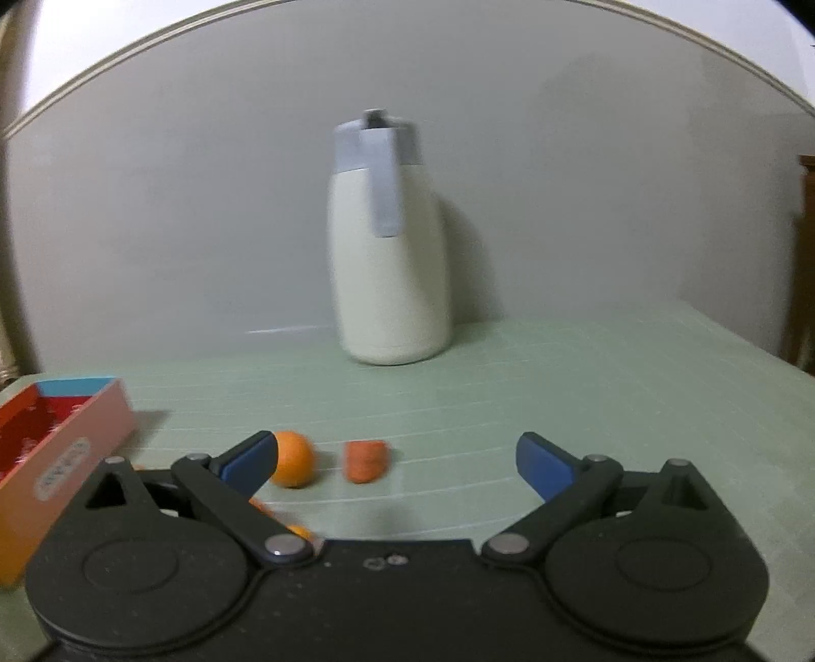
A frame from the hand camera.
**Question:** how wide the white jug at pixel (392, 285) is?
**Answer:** 4.9 inches.

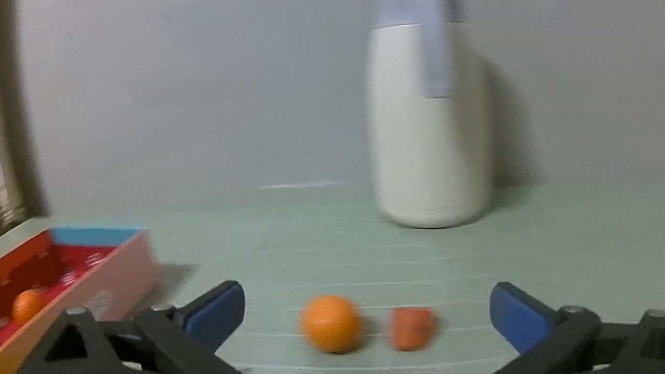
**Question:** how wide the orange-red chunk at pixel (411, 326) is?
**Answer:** 1.3 inches.

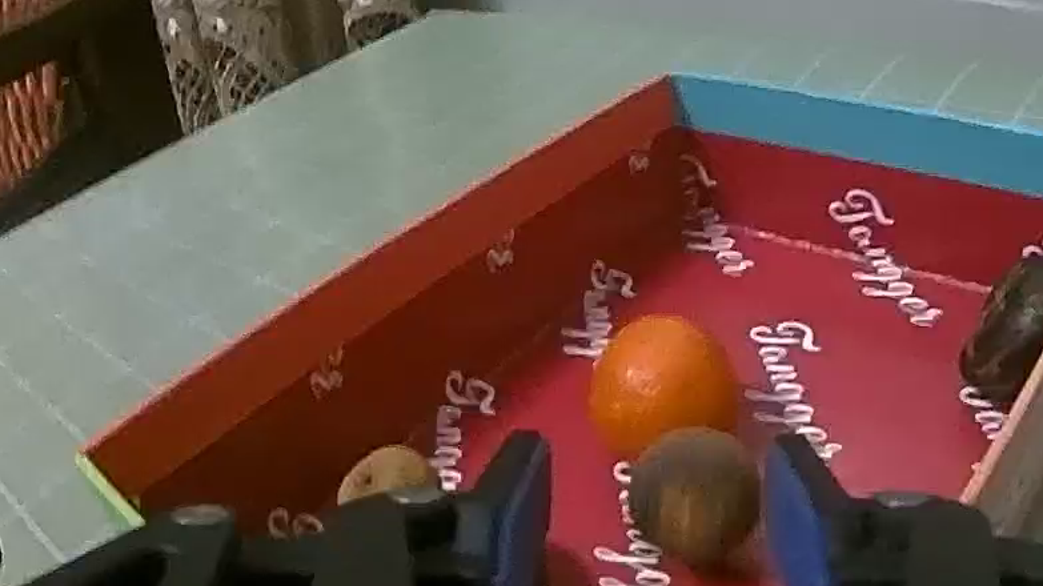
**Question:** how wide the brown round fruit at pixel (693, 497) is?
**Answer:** 1.2 inches.

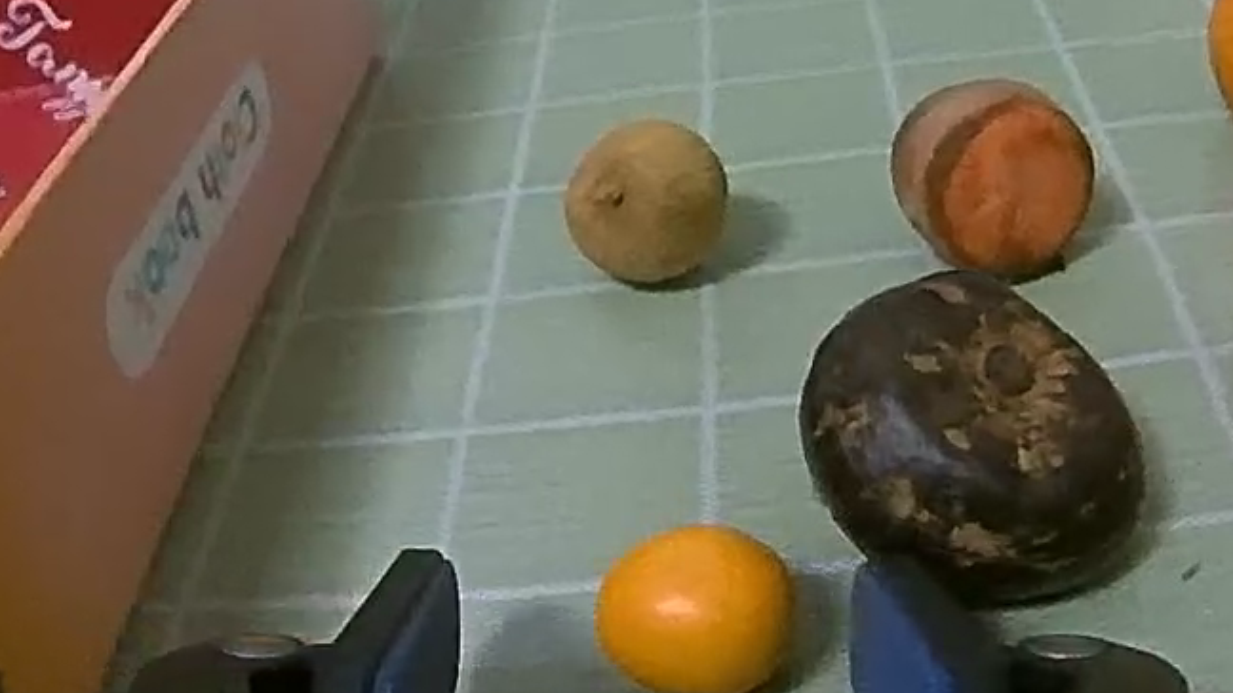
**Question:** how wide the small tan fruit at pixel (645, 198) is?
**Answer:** 1.1 inches.

